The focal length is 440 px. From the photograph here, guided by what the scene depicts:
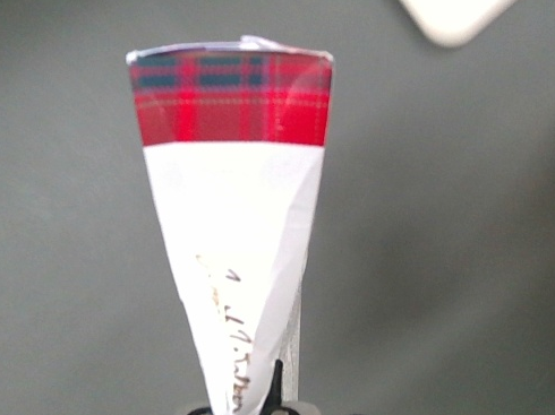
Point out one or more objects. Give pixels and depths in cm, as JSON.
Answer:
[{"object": "box", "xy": [235, 222], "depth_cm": 10.3}]

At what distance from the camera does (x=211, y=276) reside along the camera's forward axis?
10.2 centimetres

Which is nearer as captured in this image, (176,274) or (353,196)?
(176,274)

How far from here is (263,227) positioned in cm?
10.3

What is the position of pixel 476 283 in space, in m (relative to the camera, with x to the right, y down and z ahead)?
(0.218, 0.083, 0.474)

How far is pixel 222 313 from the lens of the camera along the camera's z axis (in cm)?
10.3

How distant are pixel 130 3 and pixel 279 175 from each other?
1.295 feet

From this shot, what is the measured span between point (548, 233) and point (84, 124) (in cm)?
49.6

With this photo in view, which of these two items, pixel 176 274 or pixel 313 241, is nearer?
pixel 176 274

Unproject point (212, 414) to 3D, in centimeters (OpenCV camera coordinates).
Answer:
(-1.7, 5.5, 11.3)

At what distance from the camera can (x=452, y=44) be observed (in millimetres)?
451

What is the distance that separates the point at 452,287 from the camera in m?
0.472

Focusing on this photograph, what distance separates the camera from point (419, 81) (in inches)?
17.81

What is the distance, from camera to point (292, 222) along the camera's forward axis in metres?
0.105

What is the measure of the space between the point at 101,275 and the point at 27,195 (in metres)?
0.104

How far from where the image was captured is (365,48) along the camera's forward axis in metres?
0.447

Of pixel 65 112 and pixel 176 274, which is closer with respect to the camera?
pixel 176 274

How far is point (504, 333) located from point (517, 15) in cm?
33.7
